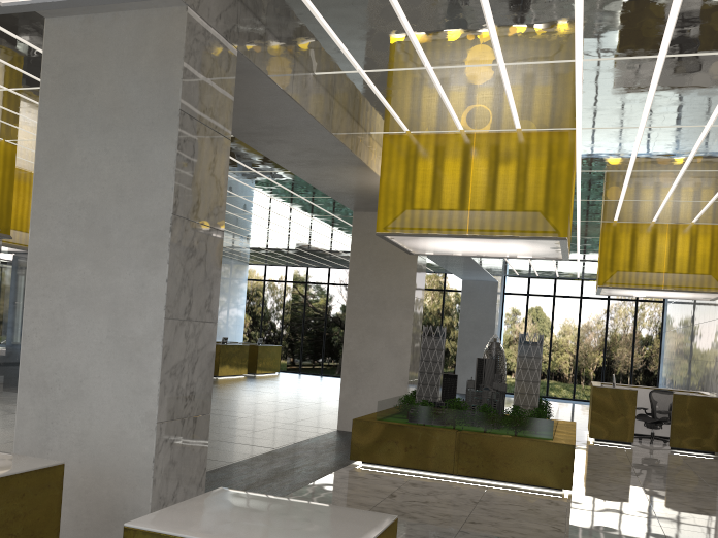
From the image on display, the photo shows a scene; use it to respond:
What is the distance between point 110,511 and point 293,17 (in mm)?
5860

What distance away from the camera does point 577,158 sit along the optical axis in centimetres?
1779

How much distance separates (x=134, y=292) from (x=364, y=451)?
8.56 metres

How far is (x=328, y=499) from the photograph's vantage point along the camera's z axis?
12.5 meters

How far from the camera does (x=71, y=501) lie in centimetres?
824

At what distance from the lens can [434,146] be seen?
624 inches

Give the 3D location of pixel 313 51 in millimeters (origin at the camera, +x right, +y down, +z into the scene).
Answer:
(-598, -2761, 11486)

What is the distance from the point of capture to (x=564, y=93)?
520 inches

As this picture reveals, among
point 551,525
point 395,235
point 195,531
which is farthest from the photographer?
point 395,235

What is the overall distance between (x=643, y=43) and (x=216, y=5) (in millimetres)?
5002

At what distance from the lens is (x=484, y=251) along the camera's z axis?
18035 mm

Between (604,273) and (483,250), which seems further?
(604,273)

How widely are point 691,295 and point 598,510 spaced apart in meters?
13.9

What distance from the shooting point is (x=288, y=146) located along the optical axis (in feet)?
48.4

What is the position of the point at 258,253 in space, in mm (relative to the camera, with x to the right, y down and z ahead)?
(-4746, -775, 41881)

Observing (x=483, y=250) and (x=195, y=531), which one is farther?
(x=483, y=250)

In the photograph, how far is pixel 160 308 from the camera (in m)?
8.21

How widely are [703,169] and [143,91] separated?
12.7 meters

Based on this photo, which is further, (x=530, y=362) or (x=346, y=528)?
(x=530, y=362)

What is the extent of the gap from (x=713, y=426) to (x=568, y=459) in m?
10.8

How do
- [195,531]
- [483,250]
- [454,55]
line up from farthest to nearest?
[483,250]
[454,55]
[195,531]

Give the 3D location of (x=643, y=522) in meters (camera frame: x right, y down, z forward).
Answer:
(3.94, 3.64, 13.55)

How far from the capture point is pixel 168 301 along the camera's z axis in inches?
326
